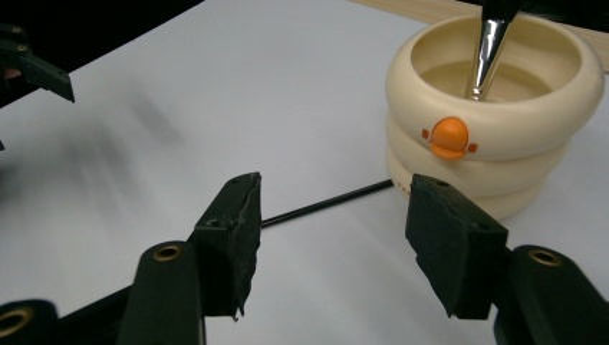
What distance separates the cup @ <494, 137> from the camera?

5.5 inches

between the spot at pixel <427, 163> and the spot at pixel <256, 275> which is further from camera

the spot at pixel <256, 275>

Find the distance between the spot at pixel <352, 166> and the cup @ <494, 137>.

5.1 inches

